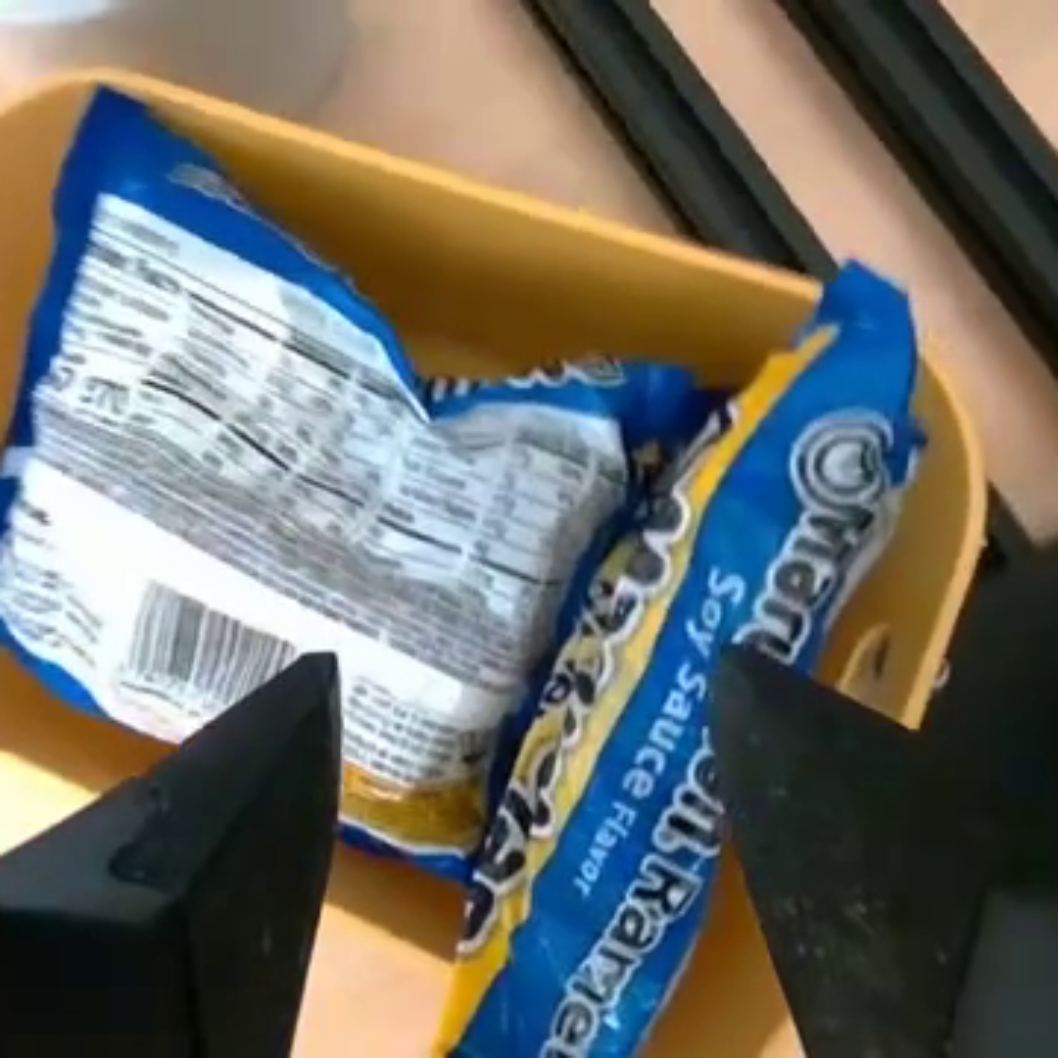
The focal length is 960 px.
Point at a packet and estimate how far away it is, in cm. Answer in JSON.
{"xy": [265, 501], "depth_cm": 16.8}
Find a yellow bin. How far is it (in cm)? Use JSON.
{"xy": [506, 277], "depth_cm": 19.3}
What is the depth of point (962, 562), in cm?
15.3
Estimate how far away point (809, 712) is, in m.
0.086
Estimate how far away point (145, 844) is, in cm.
6.2
